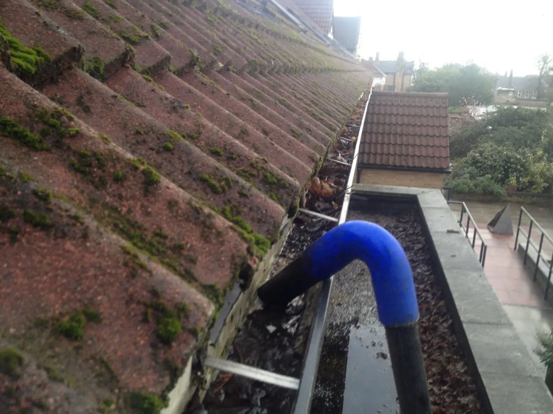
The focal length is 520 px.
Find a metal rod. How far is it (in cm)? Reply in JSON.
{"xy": [252, 373], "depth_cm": 64.5}
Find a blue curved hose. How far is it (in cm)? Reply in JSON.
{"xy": [339, 257], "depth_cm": 75.5}
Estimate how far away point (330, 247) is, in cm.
75.0
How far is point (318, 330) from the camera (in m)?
0.733
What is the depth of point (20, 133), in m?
0.598
